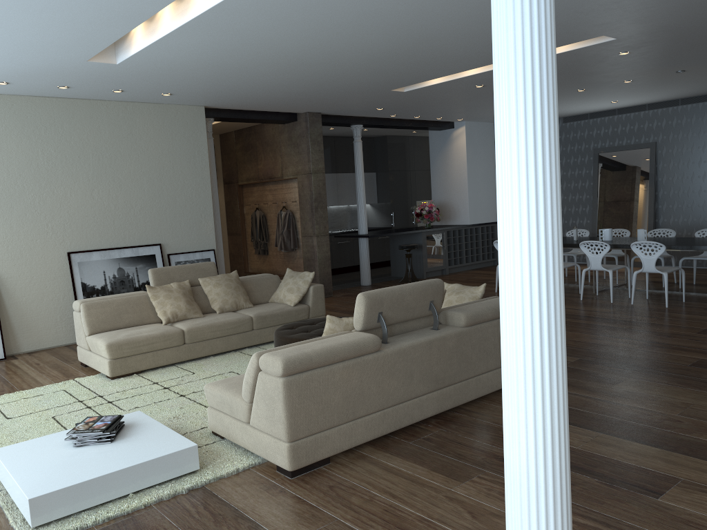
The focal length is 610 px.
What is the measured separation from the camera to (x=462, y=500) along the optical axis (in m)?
3.10

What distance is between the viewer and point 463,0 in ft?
15.1

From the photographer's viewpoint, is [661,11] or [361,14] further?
[661,11]

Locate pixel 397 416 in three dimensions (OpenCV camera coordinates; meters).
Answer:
(0.28, 0.98, 3.96)

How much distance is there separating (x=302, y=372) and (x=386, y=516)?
0.92m

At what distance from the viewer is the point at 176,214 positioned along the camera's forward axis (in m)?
8.36

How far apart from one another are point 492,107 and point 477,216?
2.69 m

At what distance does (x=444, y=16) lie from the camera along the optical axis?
5013 mm

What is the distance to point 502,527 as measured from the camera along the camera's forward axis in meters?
2.83

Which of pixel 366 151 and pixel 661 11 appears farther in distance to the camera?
pixel 366 151

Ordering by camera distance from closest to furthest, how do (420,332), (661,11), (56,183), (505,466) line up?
1. (505,466)
2. (420,332)
3. (661,11)
4. (56,183)

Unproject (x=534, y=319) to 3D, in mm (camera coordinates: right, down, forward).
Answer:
(477, 143, 1610)

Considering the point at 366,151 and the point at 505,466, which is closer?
the point at 505,466

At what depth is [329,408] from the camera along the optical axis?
11.8ft

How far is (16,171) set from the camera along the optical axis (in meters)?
7.09

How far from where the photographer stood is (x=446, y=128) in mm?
12263

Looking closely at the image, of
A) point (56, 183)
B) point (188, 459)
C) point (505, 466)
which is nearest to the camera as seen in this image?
point (505, 466)

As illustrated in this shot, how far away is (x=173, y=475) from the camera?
3485mm

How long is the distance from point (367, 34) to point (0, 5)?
2.82 meters

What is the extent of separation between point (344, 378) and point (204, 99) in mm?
5610

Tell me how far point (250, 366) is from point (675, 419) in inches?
109

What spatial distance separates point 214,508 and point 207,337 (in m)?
3.26

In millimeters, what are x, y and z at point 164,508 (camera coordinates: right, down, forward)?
(-991, 1277, 3212)
